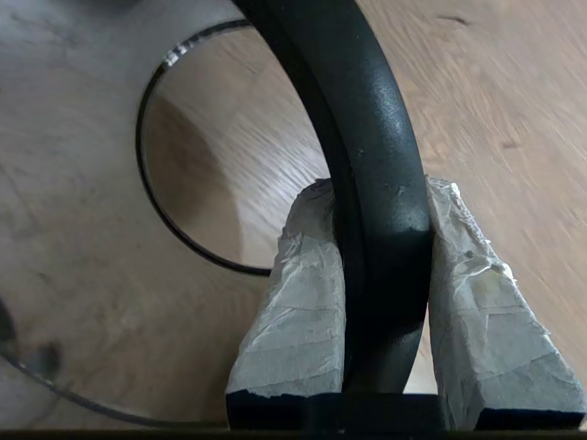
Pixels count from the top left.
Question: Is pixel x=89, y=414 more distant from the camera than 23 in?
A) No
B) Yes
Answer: A) No

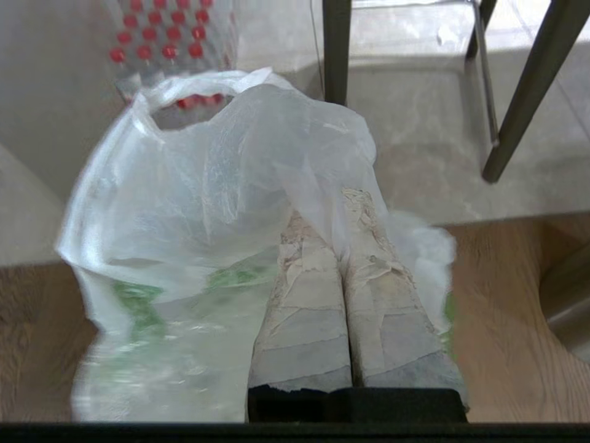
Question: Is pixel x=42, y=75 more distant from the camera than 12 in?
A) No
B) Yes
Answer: B) Yes

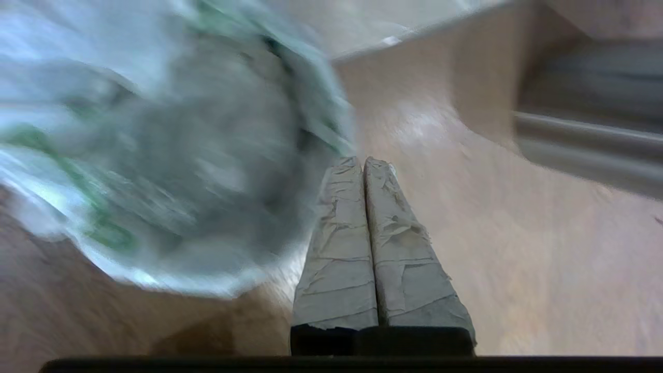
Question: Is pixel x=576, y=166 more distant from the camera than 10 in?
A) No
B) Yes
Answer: B) Yes

